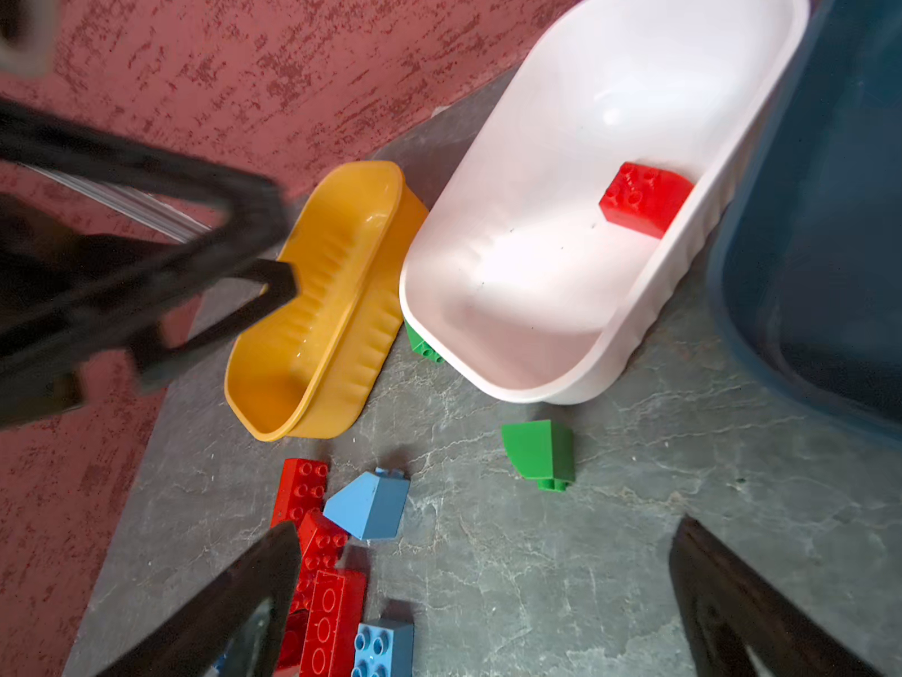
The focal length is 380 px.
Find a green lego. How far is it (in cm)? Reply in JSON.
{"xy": [540, 440], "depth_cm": 20.7}
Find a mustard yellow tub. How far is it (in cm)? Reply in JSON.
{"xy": [307, 358], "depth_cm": 41.8}
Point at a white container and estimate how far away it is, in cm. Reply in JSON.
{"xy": [536, 290], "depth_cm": 27.6}
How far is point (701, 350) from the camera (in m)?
0.205
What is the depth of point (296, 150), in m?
0.558
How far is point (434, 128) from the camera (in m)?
0.438
